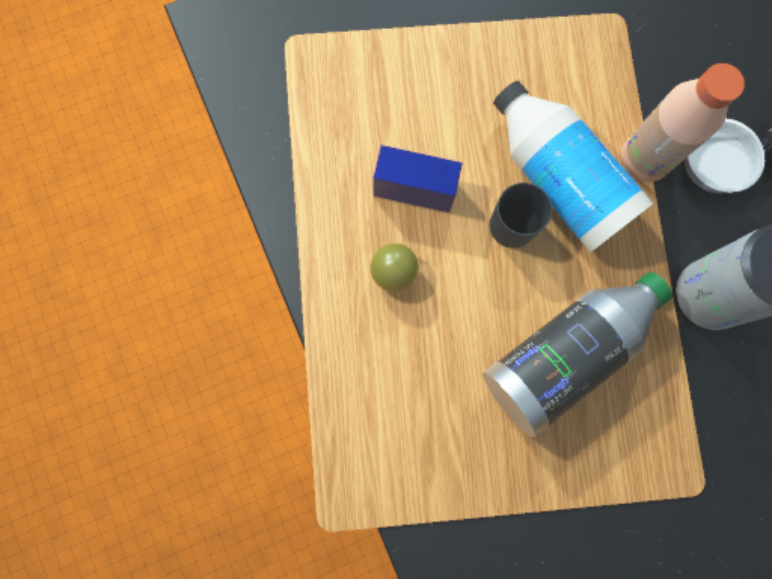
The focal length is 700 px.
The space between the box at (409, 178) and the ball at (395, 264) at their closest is 45 mm.
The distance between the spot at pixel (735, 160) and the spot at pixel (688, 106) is 157 mm.
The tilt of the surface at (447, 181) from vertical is 90 deg.
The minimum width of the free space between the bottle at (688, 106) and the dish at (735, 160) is 8 mm.
